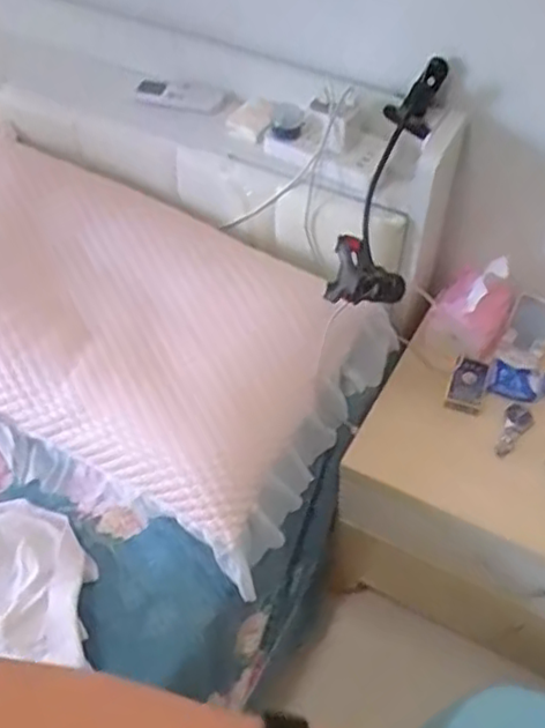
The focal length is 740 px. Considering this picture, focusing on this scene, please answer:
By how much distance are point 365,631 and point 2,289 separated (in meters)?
0.895

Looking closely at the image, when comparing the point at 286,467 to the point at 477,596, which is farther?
the point at 477,596

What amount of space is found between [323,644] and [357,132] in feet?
3.061

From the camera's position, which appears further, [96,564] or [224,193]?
[224,193]

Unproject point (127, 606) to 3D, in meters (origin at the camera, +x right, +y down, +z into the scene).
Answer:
(-0.180, 0.302, 0.931)

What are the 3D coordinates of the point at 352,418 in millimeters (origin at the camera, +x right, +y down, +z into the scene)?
(121, 82, 1112)

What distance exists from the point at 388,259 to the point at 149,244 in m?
0.455

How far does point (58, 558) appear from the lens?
94.3 cm

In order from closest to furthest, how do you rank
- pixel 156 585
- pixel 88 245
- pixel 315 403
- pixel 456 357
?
pixel 156 585 → pixel 315 403 → pixel 456 357 → pixel 88 245

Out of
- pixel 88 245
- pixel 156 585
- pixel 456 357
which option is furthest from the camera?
pixel 88 245

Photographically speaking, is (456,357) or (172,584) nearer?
(172,584)

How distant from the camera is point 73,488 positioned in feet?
3.510

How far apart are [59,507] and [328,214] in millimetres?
567

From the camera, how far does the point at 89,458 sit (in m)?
1.070

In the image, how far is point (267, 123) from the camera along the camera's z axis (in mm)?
1084

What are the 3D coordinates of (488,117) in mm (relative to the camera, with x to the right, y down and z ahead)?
(304, -346, 1039)

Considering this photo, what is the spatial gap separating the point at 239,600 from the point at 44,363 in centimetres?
43.6

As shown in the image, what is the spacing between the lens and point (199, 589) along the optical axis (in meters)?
0.950

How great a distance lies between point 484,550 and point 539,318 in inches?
14.29

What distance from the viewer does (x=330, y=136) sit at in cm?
104.1

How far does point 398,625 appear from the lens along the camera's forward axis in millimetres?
1365

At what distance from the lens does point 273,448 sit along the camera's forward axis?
101.3cm

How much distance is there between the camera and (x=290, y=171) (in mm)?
1101
